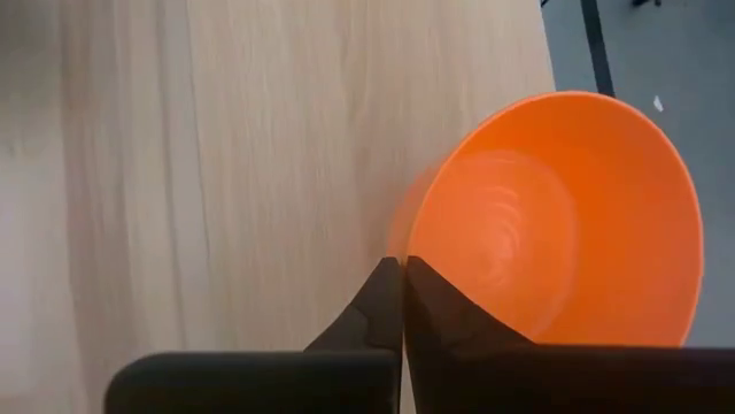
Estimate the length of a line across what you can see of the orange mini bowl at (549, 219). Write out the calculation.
Real size ≈ 9.4 cm
Opposite edges: (457, 148), (697, 293)
Apparent size = sqrt((697 - 457)^2 + (293 - 148)^2) = 280 px
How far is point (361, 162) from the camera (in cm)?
18.2
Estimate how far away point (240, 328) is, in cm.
16.2
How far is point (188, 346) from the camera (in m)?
0.20
